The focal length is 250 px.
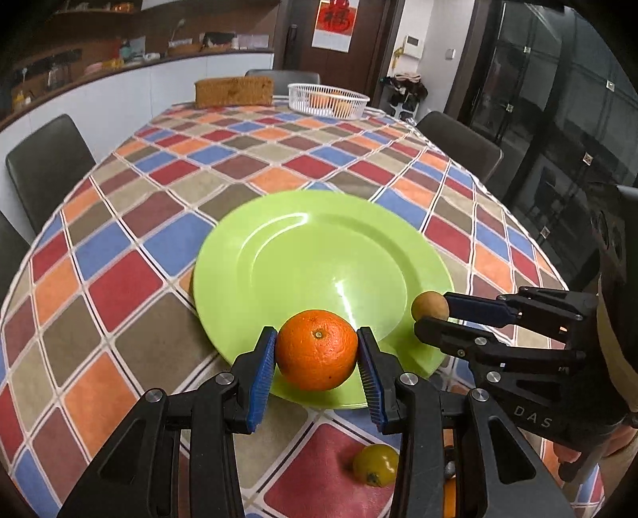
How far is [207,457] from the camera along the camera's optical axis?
0.140 ft

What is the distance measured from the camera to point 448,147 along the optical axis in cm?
59.8

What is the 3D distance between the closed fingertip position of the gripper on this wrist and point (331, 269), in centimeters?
9.2

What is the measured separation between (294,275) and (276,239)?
4.4 centimetres

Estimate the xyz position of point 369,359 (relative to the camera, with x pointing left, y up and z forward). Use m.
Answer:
(-0.021, -0.035, 0.091)

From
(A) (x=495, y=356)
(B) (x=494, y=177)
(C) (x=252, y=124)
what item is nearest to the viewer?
(A) (x=495, y=356)

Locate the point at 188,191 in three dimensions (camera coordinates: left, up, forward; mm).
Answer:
(165, 103, 274)

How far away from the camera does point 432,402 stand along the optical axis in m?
0.062

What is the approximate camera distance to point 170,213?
0.241 meters

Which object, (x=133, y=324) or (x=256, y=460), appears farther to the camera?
(x=133, y=324)

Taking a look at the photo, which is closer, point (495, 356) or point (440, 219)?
point (495, 356)

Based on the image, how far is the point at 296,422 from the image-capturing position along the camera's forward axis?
131mm

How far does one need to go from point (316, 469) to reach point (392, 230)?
0.745ft

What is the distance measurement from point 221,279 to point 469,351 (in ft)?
0.558

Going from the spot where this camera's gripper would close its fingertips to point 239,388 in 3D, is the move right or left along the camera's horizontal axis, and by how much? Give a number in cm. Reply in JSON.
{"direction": "left", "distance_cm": 2.6}

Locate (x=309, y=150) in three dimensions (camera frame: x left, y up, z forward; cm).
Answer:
(1.3, 21.7, 40.5)

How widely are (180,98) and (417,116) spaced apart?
6.292ft

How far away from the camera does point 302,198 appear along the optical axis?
0.841ft

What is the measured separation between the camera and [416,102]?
5.144ft

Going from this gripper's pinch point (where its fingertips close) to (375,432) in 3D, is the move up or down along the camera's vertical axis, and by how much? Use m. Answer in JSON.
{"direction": "down", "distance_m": 0.071}

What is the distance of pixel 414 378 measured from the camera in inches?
2.93

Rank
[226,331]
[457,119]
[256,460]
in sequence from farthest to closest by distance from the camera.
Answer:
[457,119] > [226,331] > [256,460]

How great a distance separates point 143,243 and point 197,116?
533 mm

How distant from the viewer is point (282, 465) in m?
0.111

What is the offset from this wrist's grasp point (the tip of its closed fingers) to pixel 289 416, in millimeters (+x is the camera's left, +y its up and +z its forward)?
(17, -56, 3)

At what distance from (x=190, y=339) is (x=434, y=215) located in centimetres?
33.9

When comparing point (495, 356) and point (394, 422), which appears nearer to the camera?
point (394, 422)
